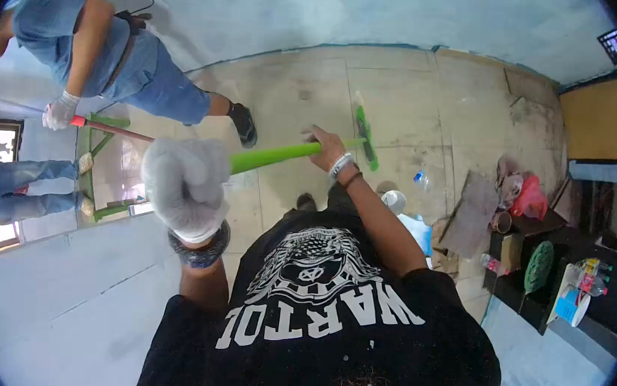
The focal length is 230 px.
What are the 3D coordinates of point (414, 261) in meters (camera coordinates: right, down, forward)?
(0.172, 0.110, 0.334)

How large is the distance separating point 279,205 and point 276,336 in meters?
1.167

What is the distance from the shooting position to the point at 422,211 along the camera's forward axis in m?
1.325

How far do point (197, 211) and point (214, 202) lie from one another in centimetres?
2.4

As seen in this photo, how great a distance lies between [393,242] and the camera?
1.234 ft

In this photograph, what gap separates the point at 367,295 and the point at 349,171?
0.283 m

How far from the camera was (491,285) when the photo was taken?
1221 mm

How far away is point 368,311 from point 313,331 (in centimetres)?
5.7

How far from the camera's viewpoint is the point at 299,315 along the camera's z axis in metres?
0.217

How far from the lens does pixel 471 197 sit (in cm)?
126.7

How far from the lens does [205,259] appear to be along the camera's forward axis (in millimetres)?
242

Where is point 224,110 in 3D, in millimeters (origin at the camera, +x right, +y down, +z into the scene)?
(-437, -433, 1092)

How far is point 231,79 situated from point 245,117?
30.3cm

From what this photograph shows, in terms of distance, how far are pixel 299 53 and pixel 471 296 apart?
6.883 feet

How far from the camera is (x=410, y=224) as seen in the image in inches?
50.85

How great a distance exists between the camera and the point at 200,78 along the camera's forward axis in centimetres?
125.8

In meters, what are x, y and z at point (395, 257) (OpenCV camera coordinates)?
(0.146, 0.107, 0.354)

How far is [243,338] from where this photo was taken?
0.190 m
